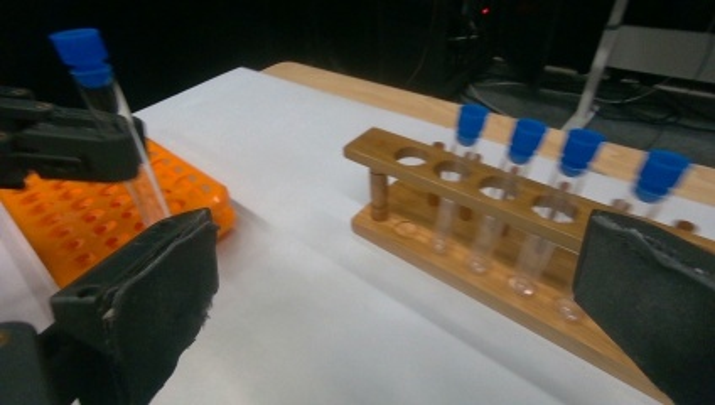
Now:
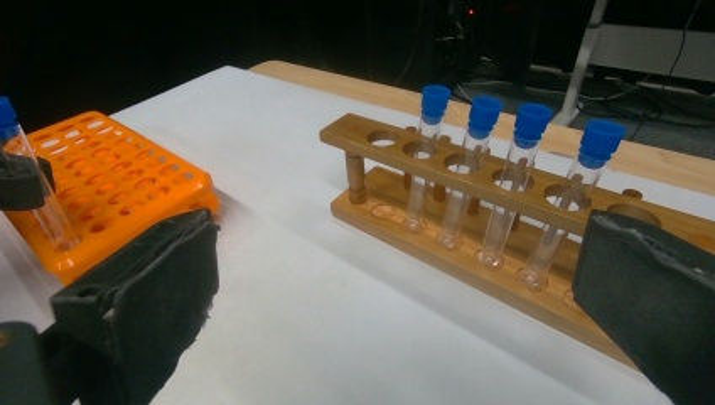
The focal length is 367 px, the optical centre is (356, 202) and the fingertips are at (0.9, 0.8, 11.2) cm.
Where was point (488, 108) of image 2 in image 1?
[531, 133]
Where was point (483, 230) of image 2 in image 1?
[514, 254]
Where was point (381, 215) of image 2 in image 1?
[405, 233]
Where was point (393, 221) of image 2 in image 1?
[418, 241]
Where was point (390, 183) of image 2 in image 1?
[412, 198]
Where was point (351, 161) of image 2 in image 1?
[375, 177]
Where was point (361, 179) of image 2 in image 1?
[385, 196]
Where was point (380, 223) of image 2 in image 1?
[403, 242]
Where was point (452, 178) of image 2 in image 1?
[488, 203]
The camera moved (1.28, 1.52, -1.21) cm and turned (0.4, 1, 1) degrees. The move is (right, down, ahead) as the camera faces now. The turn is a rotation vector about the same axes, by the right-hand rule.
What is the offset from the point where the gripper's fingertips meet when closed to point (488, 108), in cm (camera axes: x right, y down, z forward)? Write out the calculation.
In image 1: (531, 133)
Lens distortion: small
Corrected for the turn = (531, 133) rotated by (-0.4, -1, -1) degrees = (522, 133)
Shift in x = 522 − 488 = 34 px
Pixels from centre = 522 − 356 = 166 px
Depth = (focal length × move right − pixels from centre × move ahead) ÷ shift = (367 × 1.28 − 166 × (-1.21)) ÷ 34 = (469.76 − (-200.86)) ÷ 34 = 670.62 ÷ 34 = 19.7 cm
Right of the camera = (x − centre x) × depth ÷ focal length = (488 − 356) × 19.7 ÷ 367 = 7.1 cm
Down from the camera = (y − centre y) × depth ÷ focal length = (108 − 202) × 19.7 ÷ 367 = -5.0 cm
From the fingertips = (right, down, depth) − fingertips = (7.1, -5.0, 19.7) − (0.9, 0.8, 11.2) = (6.2, -5.8, 8.5) cm
If I closed now, would that point be between the fingertips? no
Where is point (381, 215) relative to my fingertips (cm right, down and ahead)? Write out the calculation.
In image 1: (405, 233)
Lens distortion: small
Corrected for the turn = (405, 233) rotated by (-0.4, -1, -1) degrees = (399, 235)
Shift in y = 235 − 215 = 20 px
Pixels from centre = 235 − 202 = 33 px
Depth = (focal length × move down − pixels from centre × move ahead) ÷ shift = (367 × 1.52 − 33 × (-1.21)) ÷ 20 = (557.84 − (-39.93)) ÷ 20 = 597.77 ÷ 20 = 29.9 cm
Right of the camera = (x − centre x) × depth ÷ focal length = (381 − 356) × 29.9 ÷ 367 = 2.0 cm
Down from the camera = (y − centre y) × depth ÷ focal length = (215 − 202) × 29.9 ÷ 367 = 1.1 cm
From the fingertips = (right, down, depth) − fingertips = (2.0, 1.1, 29.9) − (0.9, 0.8, 11.2) = (1.1, 0.3, 18.7) cm
If I closed now, would that point be between the fingertips? no
